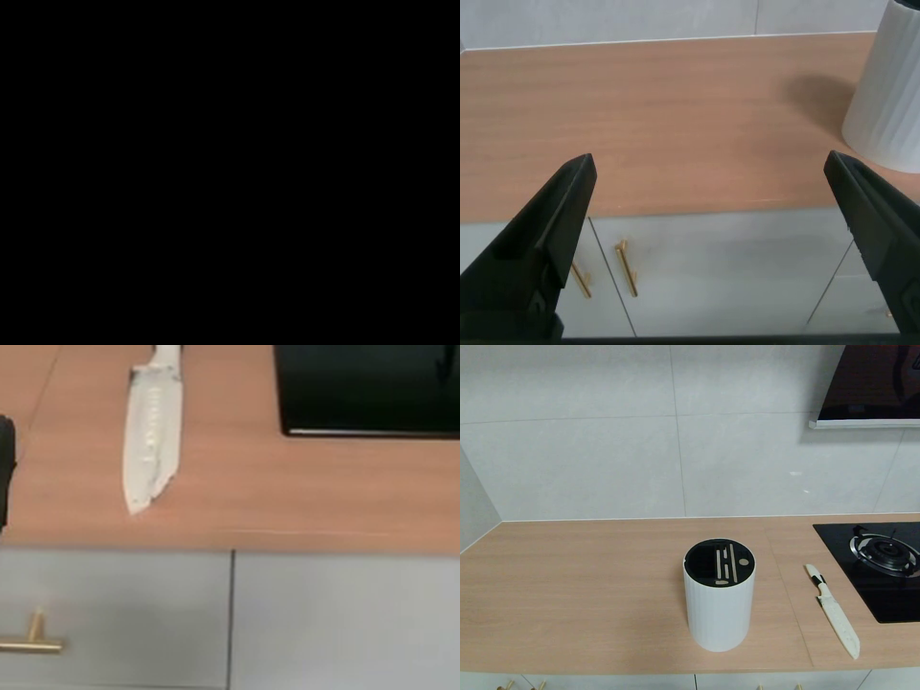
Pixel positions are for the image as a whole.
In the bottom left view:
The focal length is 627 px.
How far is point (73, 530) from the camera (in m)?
0.412
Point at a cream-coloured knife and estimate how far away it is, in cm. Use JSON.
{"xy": [151, 406], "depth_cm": 46.8}
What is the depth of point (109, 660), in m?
0.593
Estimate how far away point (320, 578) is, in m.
0.466
